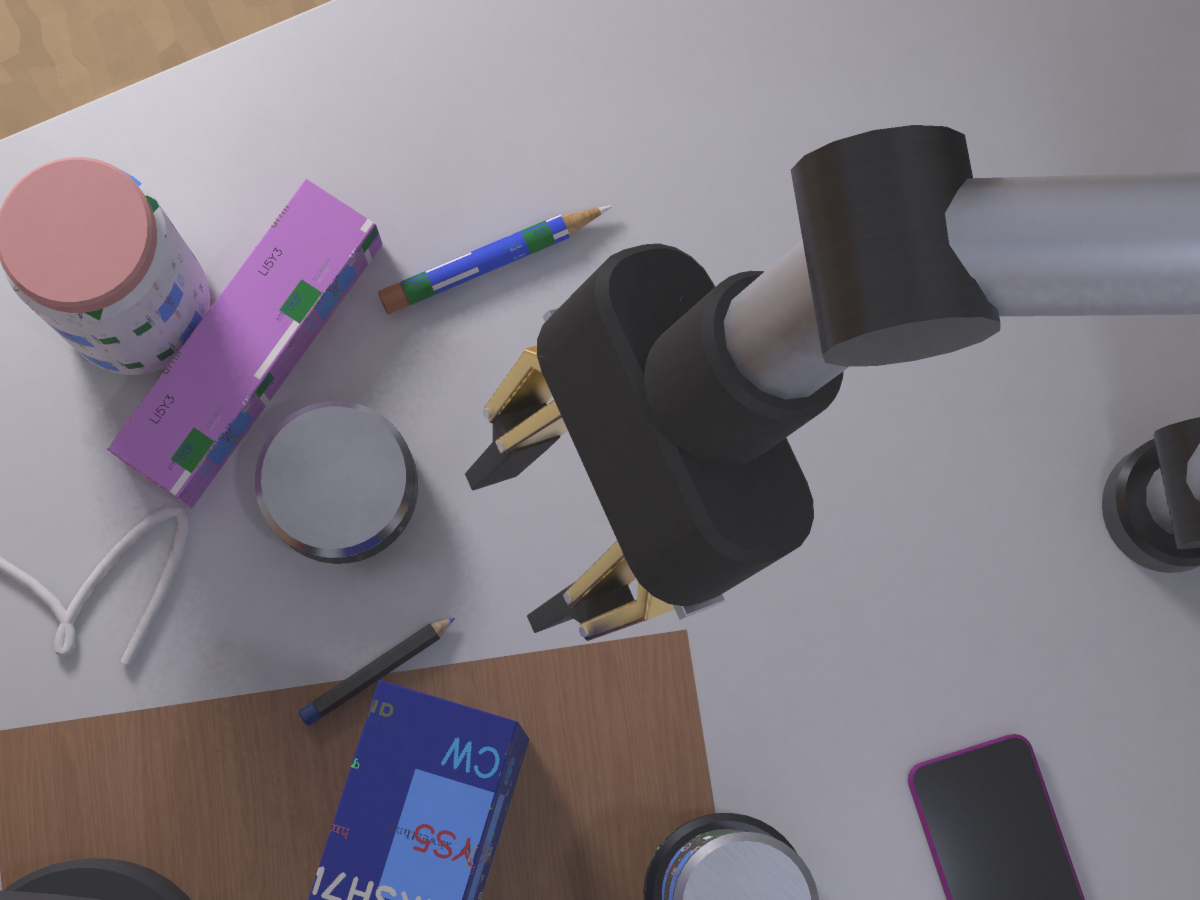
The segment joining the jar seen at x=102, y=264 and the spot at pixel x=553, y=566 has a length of 28.9cm.
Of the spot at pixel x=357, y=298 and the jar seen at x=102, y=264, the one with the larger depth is the spot at pixel x=357, y=298.
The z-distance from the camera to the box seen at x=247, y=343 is 101.6cm.
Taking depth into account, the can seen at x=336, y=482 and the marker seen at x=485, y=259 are 15.2cm apart.
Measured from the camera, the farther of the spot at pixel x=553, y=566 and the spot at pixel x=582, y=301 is the spot at pixel x=553, y=566.
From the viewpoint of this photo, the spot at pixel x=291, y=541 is 100.2cm away.
